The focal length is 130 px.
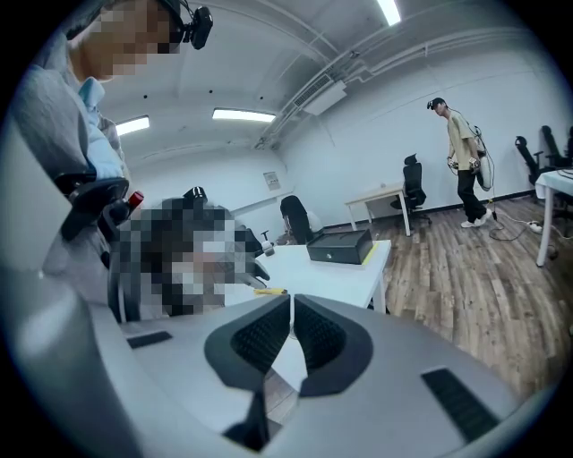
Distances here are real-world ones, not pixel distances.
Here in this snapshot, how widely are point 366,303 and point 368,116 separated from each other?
320.8 centimetres

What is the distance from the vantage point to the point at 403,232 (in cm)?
183.0

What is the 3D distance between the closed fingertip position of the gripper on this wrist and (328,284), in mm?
364

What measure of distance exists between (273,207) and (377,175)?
2.59m

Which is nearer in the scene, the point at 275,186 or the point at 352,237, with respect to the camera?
the point at 352,237

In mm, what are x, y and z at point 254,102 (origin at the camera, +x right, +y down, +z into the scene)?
(-731, -2419, 2037)

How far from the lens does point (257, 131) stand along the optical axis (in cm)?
298.8

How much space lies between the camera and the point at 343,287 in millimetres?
375

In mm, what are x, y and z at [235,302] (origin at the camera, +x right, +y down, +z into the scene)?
(-238, 319, 496)

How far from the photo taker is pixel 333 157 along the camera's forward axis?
2894 millimetres

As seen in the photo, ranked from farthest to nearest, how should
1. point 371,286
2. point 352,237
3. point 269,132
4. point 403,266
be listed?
1. point 269,132
2. point 403,266
3. point 352,237
4. point 371,286

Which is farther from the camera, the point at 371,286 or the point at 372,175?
the point at 372,175

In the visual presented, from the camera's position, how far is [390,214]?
2490mm

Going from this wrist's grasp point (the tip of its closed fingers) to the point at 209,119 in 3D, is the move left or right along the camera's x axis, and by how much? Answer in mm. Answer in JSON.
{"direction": "left", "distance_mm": 1561}

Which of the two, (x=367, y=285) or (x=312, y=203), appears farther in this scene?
(x=312, y=203)

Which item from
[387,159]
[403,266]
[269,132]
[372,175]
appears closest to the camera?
[403,266]

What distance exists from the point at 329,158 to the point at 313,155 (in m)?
0.47

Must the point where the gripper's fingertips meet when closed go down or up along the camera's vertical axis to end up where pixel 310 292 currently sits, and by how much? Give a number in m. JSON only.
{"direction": "down", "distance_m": 0.164}

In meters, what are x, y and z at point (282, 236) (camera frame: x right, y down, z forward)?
(-0.260, 0.272, 3.589)

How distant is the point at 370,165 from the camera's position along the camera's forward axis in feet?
7.95

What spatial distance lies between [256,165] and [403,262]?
367.1 centimetres

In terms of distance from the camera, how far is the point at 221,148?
278.0cm

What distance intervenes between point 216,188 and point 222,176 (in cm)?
32.1

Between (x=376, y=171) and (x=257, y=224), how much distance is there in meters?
2.90

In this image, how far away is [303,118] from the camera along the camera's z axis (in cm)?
286.6

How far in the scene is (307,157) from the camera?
335.1 cm

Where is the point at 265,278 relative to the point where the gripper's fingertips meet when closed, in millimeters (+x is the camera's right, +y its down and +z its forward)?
(-88, 132, 350)
